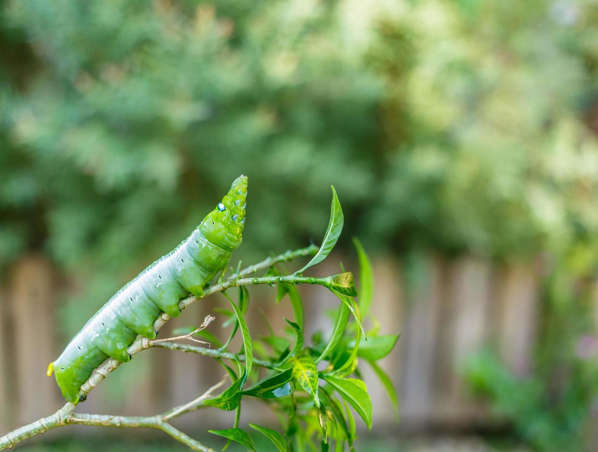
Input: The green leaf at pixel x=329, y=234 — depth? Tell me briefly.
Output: About 19.2 centimeters.
